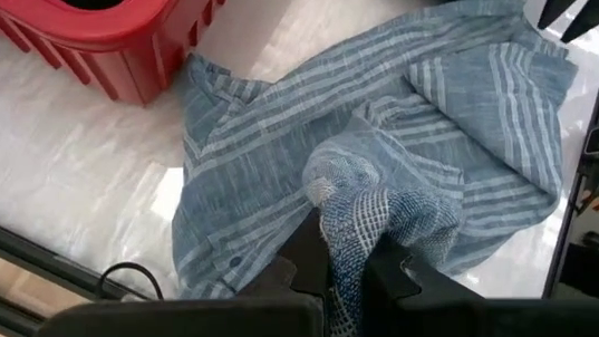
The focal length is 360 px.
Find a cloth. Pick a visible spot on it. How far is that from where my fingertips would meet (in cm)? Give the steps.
Where the fingertips would meet: at (334, 228), depth ≈ 11.0 cm
Cloth: at (425, 100), depth ≈ 45.0 cm
Ahead = object depth - fingertip depth = 45.0 - 11.0 = 34.0 cm
Right of the fingertips ≈ 14.5 cm
Down from the fingertips ≈ -9.9 cm
Total distance = √(ahead² + right² + down²) = √(34.0² + 14.5² + (-9.9)²) = 38.3 cm
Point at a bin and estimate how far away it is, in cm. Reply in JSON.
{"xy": [113, 16], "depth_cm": 20.6}
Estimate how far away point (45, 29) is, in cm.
19.4
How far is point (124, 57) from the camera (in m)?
0.257
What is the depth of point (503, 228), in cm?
41.9
